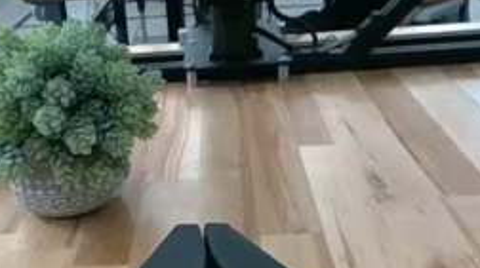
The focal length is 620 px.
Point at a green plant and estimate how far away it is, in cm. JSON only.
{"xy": [61, 109], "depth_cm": 40.4}
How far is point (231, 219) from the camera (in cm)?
44.8
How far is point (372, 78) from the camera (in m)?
0.69
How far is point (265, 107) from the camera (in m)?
0.64
